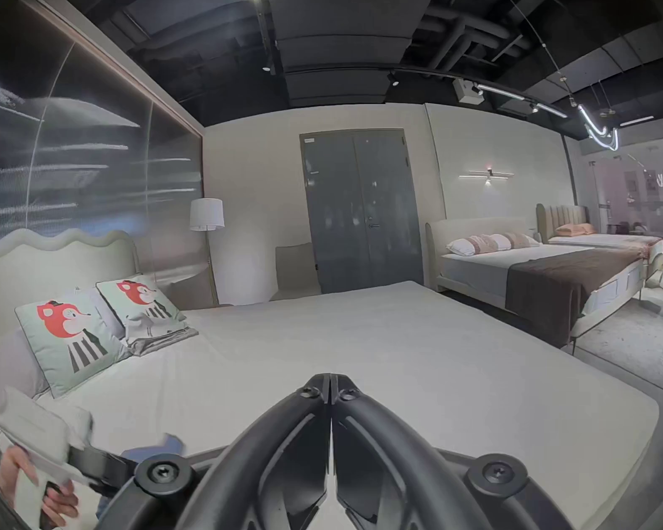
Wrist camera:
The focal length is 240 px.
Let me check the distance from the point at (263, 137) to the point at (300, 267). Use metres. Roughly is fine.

1.96 metres.

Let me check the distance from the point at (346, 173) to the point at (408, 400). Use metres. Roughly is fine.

2.94 metres.

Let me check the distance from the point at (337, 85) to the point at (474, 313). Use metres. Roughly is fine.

2.96 metres.

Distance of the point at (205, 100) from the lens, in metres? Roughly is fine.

2.75 metres.

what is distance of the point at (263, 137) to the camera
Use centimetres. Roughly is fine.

286 centimetres.

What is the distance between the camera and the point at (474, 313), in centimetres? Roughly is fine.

79 centimetres.

